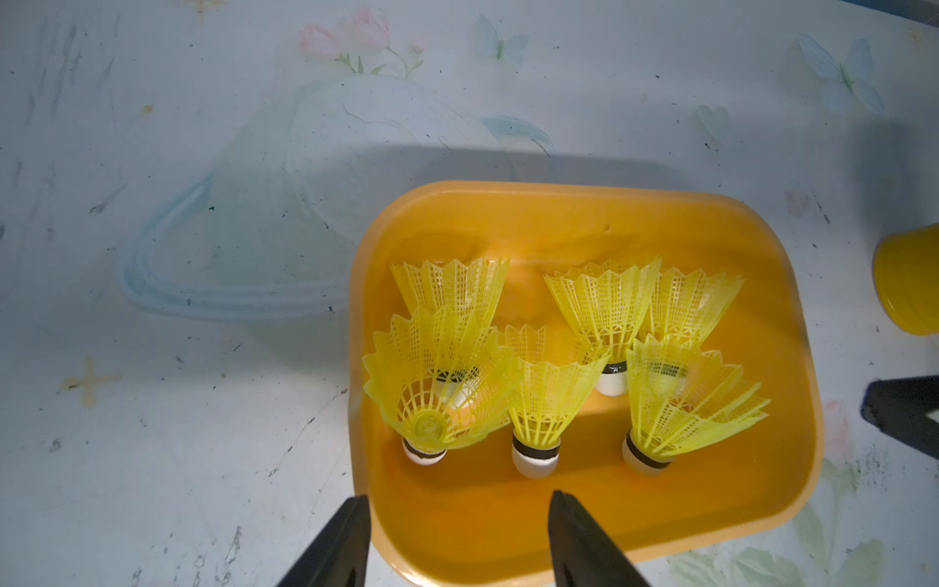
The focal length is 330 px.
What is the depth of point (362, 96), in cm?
21.8
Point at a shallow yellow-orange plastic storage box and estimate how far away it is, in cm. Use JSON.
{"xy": [455, 498], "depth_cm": 19.0}
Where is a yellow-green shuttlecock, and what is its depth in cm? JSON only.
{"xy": [441, 386], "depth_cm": 17.0}
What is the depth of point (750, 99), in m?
0.30
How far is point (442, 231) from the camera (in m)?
0.17
